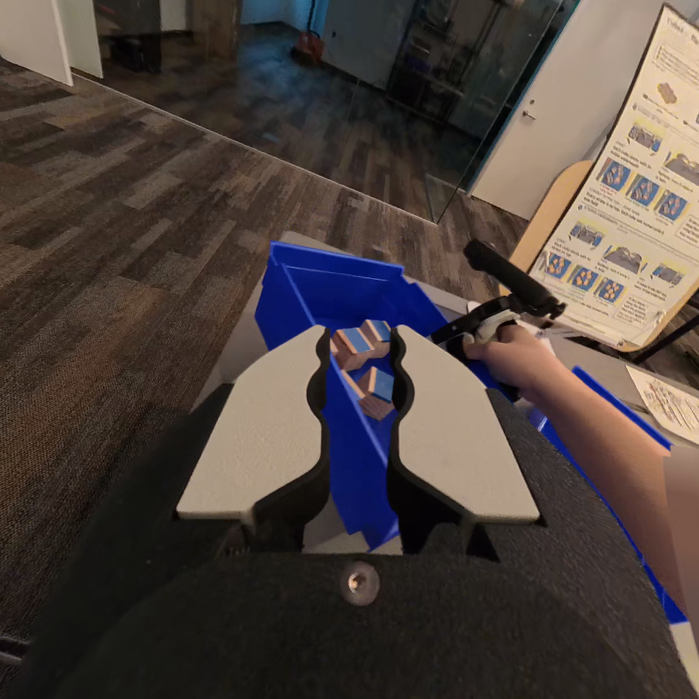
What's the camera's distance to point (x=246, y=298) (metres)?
1.564
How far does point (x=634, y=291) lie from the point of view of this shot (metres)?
0.563
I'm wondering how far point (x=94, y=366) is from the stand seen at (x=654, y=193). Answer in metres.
1.477
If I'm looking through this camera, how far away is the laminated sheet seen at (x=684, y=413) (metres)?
0.794
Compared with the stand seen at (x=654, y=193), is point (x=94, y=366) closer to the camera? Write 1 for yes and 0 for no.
0
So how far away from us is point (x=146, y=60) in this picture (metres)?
2.957
